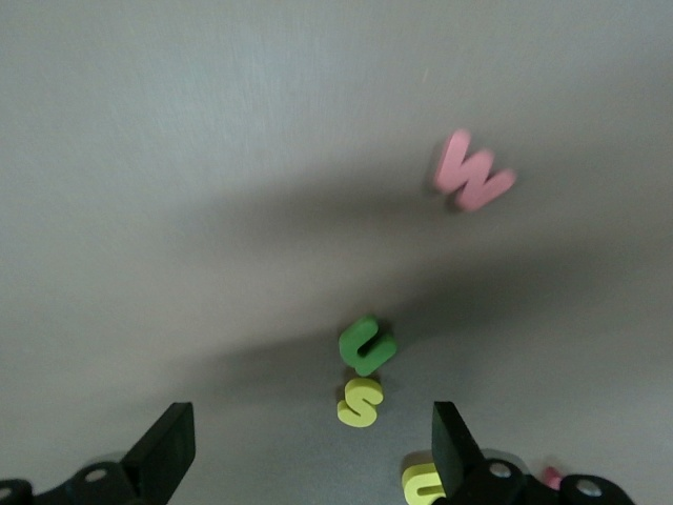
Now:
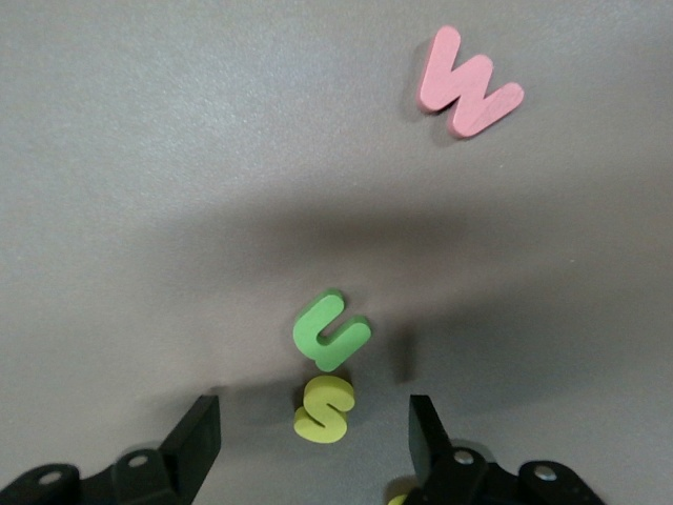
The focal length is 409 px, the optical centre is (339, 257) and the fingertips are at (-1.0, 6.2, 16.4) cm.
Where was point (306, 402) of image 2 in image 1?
[347, 397]
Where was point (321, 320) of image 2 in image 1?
[360, 340]
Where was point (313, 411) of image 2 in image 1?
[352, 404]
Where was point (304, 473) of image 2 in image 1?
[342, 449]
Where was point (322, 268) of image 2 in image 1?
[362, 301]
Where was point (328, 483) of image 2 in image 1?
[359, 455]
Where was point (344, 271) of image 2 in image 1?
[378, 303]
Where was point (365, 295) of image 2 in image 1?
[394, 320]
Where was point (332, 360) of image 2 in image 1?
[367, 368]
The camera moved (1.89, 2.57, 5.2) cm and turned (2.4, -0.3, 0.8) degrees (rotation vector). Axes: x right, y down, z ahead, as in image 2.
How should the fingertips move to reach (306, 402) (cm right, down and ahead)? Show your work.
Same point in image 1: (347, 397)
Lens distortion: small
Without the rotation = (347, 397) rotated by (-2.4, 0.3, -0.8) degrees = (351, 416)
Shift in x = 351 - 306 = 45 px
Pixels from centre = 351 - 339 = 12 px
Depth = (focal length * move right - pixels from centre * move ahead) / shift = (409 * 1.89 - 12 * 5.2) / 45 = (773.01 - 62.4) / 45 = 710.61 / 45 = 15.8 cm
Right of the camera = (x - centre x) * depth / focal length = (306 - 339) * 15.8 / 409 = -1.3 cm
Down from the camera = (y - centre y) * depth / focal length = (402 - 257) * 15.8 / 409 = 5.6 cm
Offset = (right, down, depth) - fingertips = (-1.3, 5.6, 15.8) - (-1.0, 6.2, 16.4) = (-0.3, -0.6, -0.6) cm
Would closing now pinch that exact spot? yes
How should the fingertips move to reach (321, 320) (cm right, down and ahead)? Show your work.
Same point in image 1: (360, 340)
Lens distortion: small
Without the rotation = (360, 340) rotated by (-2.4, 0.3, -0.8) degrees = (364, 358)
Shift in x = 364 - 321 = 43 px
Pixels from centre = 364 - 339 = 25 px
Depth = (focal length * move right - pixels from centre * move ahead) / shift = (409 * 1.89 - 25 * 5.2) / 43 = (773.01 - 130) / 43 = 643.01 / 43 = 15.0 cm
Right of the camera = (x - centre x) * depth / focal length = (321 - 339) * 15.0 / 409 = -0.7 cm
Down from the camera = (y - centre y) * depth / focal length = (320 - 257) * 15.0 / 409 = 2.3 cm
Offset = (right, down, depth) - fingertips = (-0.7, 2.3, 15.0) - (-1.0, 6.2, 16.4) = (0.3, -3.9, -1.4) cm
Would closing now pinch that exact spot? no
